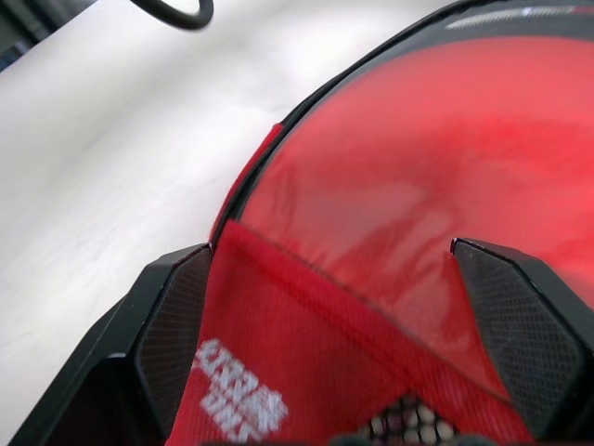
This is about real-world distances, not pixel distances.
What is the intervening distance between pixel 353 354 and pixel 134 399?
57 mm

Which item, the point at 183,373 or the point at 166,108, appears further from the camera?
the point at 166,108

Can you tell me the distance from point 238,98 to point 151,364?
0.194 meters

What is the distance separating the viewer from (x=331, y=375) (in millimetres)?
98

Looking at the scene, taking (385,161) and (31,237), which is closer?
(385,161)

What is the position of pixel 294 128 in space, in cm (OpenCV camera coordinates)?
(0.1, -4.1, 15.8)

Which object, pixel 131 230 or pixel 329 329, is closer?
pixel 329 329

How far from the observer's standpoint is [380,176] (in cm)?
12.7

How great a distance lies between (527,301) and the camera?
0.233 ft

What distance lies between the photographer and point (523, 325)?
0.236ft

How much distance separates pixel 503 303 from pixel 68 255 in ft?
0.725

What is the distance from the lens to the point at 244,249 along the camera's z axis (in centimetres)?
12.8

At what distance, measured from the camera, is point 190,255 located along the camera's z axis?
92 millimetres

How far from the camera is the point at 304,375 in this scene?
100 millimetres

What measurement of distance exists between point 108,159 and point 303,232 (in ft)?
0.602

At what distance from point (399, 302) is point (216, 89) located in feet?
0.644

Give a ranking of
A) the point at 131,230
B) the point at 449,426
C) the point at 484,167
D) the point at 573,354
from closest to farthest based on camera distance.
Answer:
the point at 573,354 → the point at 449,426 → the point at 484,167 → the point at 131,230

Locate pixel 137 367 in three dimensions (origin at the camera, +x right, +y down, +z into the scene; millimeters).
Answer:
(-26, 24, 60)

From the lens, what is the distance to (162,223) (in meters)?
0.199

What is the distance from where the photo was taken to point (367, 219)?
0.120 m

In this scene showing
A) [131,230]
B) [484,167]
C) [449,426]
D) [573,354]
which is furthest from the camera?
[131,230]

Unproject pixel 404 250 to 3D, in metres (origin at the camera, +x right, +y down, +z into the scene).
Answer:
(0.034, 0.008, 0.111)
